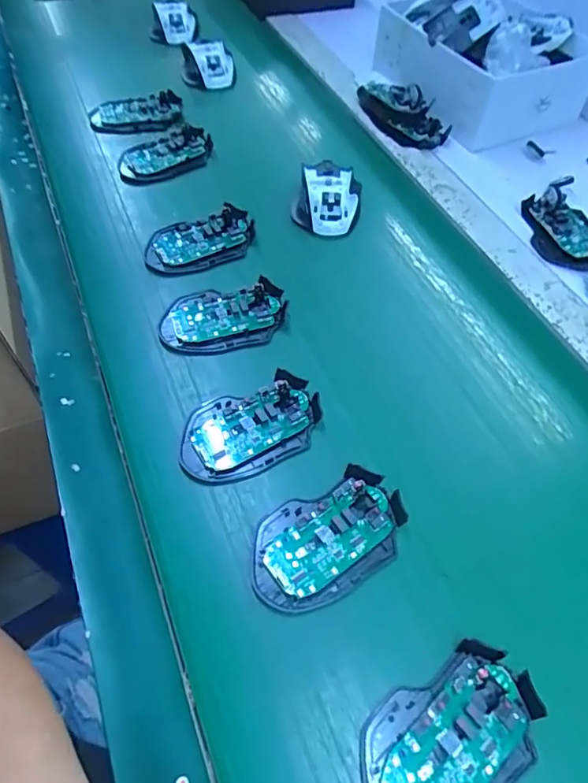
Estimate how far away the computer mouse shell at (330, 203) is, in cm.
57.8
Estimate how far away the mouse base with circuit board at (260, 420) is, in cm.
41.9
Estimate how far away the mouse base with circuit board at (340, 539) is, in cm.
36.9
